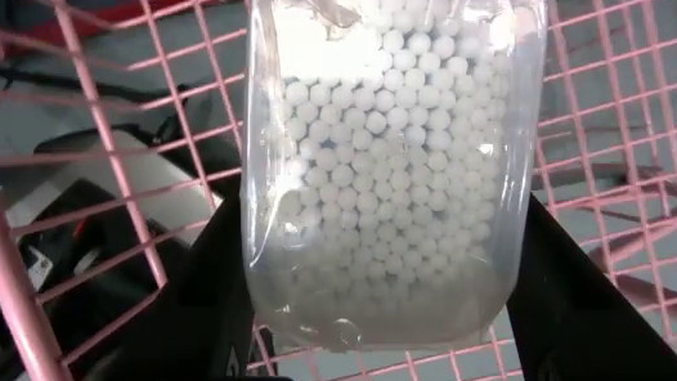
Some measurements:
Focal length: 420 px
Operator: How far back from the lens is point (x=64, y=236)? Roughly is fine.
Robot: 695 mm.
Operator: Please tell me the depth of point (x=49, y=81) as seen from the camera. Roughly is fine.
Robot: 827 mm.
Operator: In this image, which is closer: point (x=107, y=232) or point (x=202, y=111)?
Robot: Point (x=107, y=232).
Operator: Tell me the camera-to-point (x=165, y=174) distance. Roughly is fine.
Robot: 647 mm.
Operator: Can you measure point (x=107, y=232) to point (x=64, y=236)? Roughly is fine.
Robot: 79 mm.
